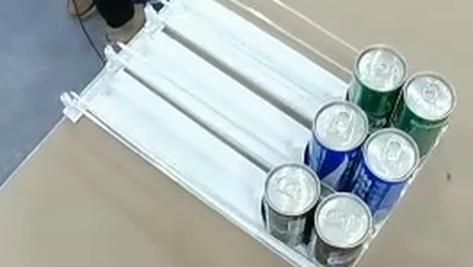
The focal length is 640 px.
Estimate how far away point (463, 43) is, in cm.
78.6
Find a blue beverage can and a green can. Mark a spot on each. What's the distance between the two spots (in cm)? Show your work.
Blue beverage can: pixel (338, 132), depth ≈ 58.3 cm
Green can: pixel (379, 70), depth ≈ 60.9 cm
Offset across the image ≈ 7.4 cm
Depth offset = 60.9 − 58.3 = 2.6 cm
Straight-line distance = √(offset across the image² + depth offset²) = √(7.4² + 2.6²) = 7.8 cm
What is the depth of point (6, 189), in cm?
71.1
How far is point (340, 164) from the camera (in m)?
0.604
